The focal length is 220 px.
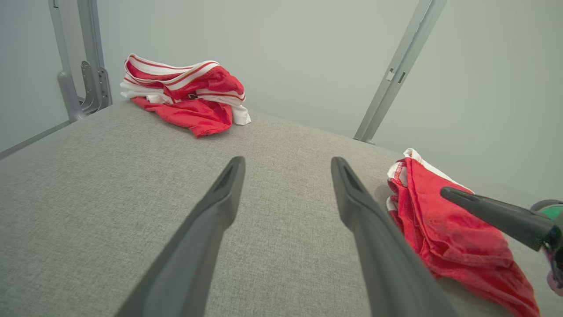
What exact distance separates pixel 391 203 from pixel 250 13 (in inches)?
23.03

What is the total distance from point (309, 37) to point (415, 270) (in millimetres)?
658

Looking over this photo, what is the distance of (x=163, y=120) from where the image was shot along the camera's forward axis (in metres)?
0.335

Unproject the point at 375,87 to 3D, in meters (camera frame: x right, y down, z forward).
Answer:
(0.296, -0.202, 0.670)

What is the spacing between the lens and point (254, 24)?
0.596 metres

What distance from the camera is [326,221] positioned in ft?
0.814

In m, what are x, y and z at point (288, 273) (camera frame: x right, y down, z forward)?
(0.007, 0.109, 0.191)

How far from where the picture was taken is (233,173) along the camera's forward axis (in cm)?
9.8

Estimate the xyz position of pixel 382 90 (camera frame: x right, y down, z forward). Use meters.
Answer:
(0.317, -0.194, 0.673)

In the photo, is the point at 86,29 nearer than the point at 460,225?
No

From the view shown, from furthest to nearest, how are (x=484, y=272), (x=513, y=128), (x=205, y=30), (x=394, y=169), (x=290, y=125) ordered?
(x=513, y=128) → (x=205, y=30) → (x=290, y=125) → (x=394, y=169) → (x=484, y=272)

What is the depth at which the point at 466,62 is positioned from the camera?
24.71 inches

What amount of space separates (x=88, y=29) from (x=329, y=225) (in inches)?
33.93

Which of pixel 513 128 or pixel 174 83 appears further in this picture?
pixel 513 128

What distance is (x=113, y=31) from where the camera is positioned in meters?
0.620

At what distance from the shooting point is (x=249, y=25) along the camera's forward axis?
598 mm

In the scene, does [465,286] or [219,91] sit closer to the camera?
[465,286]

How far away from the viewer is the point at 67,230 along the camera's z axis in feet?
0.565

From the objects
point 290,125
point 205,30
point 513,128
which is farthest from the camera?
point 513,128

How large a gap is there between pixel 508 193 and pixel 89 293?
69.3cm

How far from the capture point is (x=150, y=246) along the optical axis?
181 millimetres

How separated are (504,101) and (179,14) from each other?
1.047 meters

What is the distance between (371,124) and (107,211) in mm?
720
